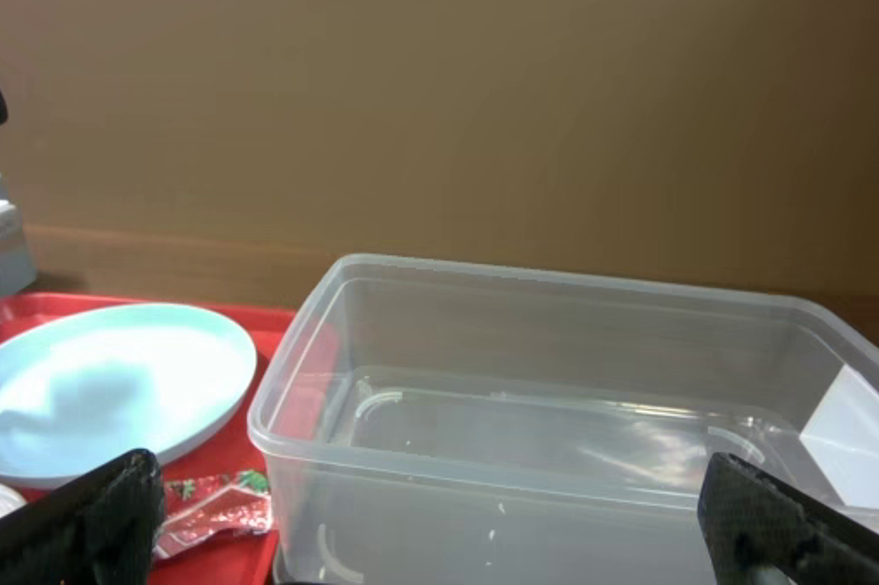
**Question:** Looking at this frame, how far are the fingertips from the plate seen at 123,378? (Unit: centimetres) Answer in JSON.
**Answer:** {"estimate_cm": 36.7}

**Question:** Determine the displacement, expressed in the gripper frame, that brings the fingertips to the red tray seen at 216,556. (Unit: centimetres) Answer in JSON. Count right and down and forward as positive.
**Answer:** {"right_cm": -10.6, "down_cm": 16.8, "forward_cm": 11.7}

